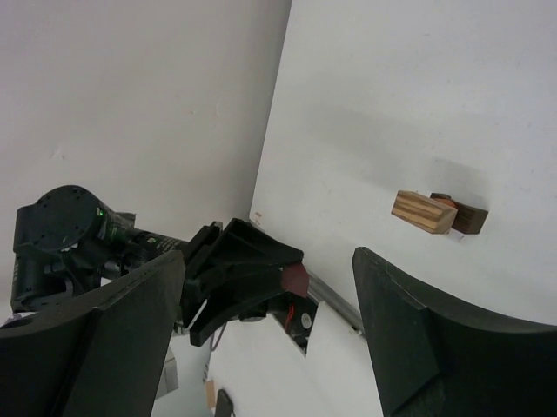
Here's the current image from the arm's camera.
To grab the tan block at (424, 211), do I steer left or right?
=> Right.
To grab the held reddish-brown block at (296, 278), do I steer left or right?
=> Right.
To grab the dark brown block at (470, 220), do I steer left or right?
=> Right.
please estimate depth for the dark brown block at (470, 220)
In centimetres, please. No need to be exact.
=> Approximately 38 centimetres.
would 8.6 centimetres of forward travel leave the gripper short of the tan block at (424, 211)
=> Yes.
